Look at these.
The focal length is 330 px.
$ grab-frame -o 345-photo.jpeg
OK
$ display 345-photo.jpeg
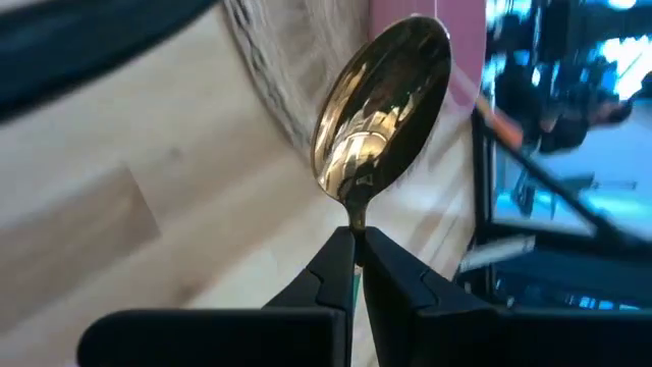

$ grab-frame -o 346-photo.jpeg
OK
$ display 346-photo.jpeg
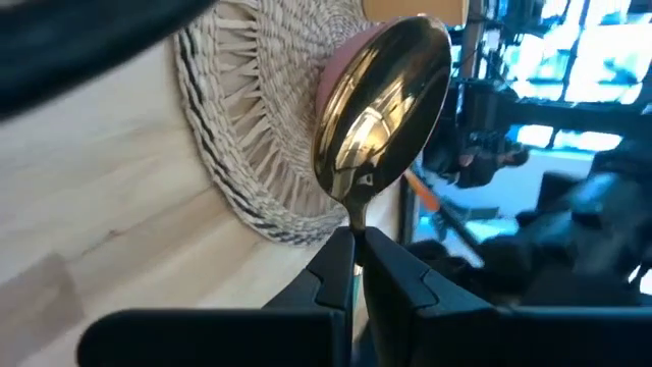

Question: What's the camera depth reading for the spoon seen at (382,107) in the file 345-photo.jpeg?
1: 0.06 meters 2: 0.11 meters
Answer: 2: 0.11 meters

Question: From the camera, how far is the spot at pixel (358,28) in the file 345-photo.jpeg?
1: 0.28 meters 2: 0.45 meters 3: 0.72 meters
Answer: 1: 0.28 meters

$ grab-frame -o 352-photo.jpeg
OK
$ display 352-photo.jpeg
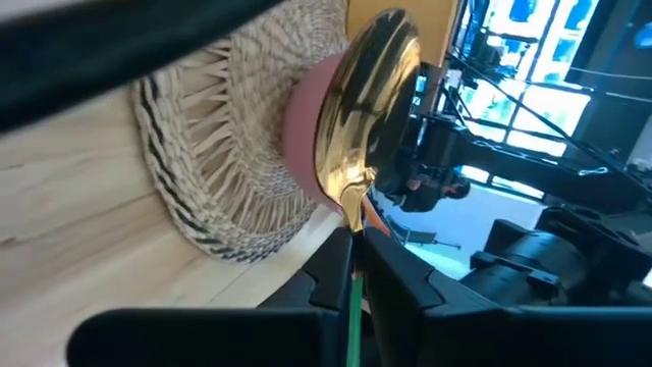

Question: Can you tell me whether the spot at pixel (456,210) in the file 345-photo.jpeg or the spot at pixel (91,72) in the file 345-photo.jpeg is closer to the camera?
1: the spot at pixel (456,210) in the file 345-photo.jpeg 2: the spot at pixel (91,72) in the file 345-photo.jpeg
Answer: 2: the spot at pixel (91,72) in the file 345-photo.jpeg

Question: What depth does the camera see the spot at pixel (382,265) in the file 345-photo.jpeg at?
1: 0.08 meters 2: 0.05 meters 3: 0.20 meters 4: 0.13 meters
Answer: 1: 0.08 meters

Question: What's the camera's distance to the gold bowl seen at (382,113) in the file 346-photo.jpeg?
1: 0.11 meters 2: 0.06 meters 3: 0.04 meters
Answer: 1: 0.11 meters

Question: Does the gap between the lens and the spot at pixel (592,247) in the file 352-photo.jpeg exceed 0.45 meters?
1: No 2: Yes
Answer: 1: No

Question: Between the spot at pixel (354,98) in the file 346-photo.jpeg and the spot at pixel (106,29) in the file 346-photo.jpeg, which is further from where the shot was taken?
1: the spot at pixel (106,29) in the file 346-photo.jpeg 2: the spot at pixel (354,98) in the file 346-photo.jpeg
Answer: 1: the spot at pixel (106,29) in the file 346-photo.jpeg

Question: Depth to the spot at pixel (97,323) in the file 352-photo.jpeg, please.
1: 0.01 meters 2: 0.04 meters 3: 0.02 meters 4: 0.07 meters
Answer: 2: 0.04 meters

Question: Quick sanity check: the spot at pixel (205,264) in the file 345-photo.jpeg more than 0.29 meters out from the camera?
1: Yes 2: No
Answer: 2: No

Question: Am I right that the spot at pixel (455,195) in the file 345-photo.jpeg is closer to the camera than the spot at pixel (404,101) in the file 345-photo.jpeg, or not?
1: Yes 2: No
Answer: 2: No

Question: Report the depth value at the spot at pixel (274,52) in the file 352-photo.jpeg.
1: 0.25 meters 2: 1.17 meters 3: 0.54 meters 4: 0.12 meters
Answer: 1: 0.25 meters

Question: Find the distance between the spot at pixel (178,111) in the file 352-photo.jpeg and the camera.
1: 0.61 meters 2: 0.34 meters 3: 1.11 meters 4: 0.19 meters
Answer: 4: 0.19 meters

